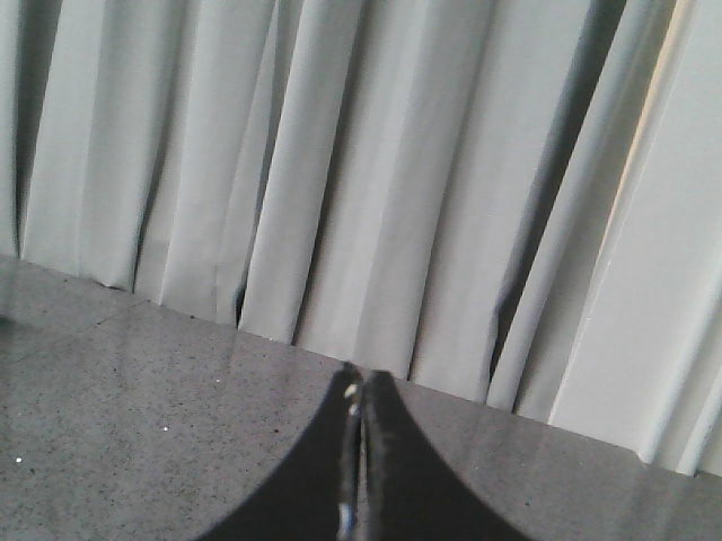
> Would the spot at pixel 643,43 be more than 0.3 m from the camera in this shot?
yes
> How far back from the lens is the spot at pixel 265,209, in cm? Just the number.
71.3
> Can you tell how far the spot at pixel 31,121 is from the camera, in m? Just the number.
0.779
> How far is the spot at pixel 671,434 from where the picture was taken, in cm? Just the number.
68.4
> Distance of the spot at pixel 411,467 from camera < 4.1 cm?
no
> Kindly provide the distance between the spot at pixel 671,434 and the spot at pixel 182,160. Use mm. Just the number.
703
